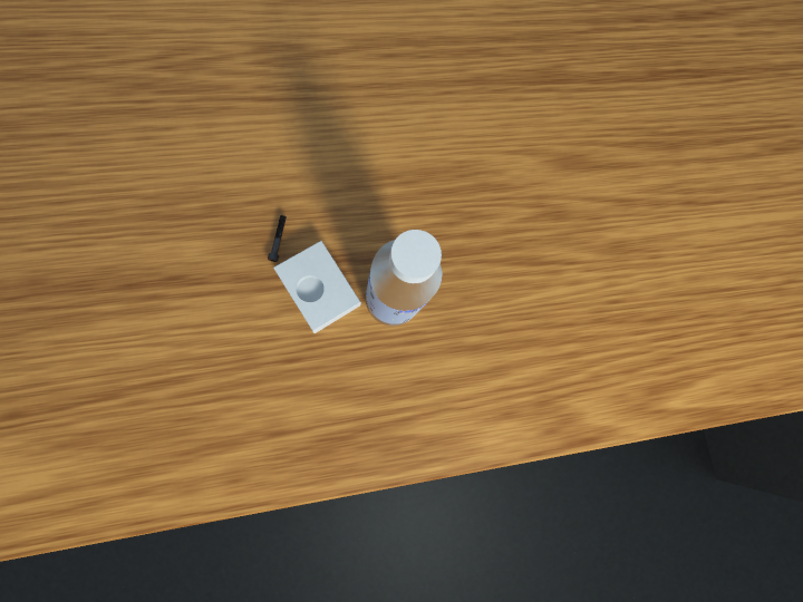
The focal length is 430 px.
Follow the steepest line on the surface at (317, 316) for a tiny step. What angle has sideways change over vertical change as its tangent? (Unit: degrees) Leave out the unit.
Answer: 90
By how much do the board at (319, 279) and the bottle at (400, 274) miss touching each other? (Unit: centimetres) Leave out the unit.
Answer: 0.5
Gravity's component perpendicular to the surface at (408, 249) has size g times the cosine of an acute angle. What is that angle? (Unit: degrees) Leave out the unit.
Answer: 0
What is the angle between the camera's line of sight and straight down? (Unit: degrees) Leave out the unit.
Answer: 13
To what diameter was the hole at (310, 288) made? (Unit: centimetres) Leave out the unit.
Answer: 2.4
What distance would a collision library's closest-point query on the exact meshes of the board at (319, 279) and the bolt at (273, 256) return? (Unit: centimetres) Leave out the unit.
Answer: 0.7
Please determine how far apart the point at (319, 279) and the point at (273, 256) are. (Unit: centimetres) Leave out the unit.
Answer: 4.6
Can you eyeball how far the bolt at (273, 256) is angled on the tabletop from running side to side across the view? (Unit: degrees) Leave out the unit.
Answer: 80
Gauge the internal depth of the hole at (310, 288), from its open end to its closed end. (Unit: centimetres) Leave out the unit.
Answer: 0.8
